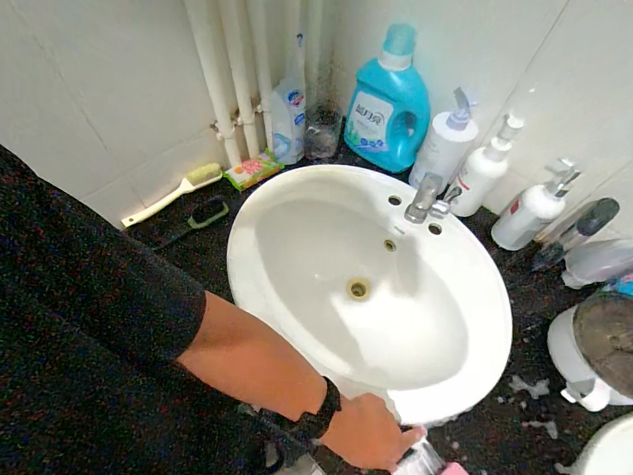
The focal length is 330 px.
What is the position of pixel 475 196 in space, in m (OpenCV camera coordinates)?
(0.326, -0.083, 0.675)

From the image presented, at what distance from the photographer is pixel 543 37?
0.480 metres

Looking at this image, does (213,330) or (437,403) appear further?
(437,403)

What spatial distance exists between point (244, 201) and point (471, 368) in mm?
513

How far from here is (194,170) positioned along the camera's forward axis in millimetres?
675

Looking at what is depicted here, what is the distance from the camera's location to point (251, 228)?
67.2 cm

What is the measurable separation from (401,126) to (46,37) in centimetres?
58.2

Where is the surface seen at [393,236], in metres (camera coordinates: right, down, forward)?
(0.159, -0.002, 0.680)

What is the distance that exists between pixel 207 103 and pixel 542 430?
0.781 metres

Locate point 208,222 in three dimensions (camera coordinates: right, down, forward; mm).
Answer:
(-217, -30, 663)

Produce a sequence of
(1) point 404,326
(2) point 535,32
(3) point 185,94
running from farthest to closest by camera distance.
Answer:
(1) point 404,326 → (3) point 185,94 → (2) point 535,32

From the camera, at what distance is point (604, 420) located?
0.505m

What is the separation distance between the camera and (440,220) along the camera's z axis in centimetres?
66.5

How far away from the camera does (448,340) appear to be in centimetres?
58.6

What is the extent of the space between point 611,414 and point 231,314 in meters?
0.596

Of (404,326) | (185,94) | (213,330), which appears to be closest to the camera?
(213,330)

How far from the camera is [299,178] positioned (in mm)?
702

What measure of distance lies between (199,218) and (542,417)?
683mm

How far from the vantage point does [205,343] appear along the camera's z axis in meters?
0.318

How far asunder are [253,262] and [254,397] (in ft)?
1.071

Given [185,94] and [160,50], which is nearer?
[160,50]

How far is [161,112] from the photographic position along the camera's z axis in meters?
0.580
